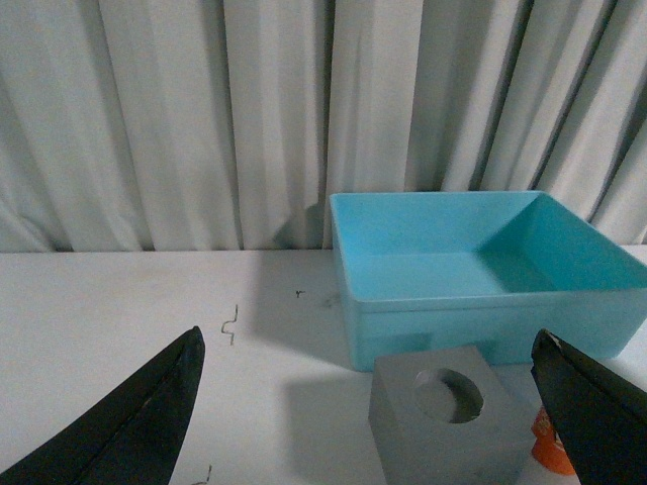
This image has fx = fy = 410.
* **the round-recess cube at x=446, y=416 lateral displacement (cm; count left as positive):** -8.1
* **the round-recess cube at x=446, y=416 depth (cm):** 29.3
* **up-down alignment to the round-recess cube at x=446, y=416, tool frame (cm; use signs: + is up):** -18.4
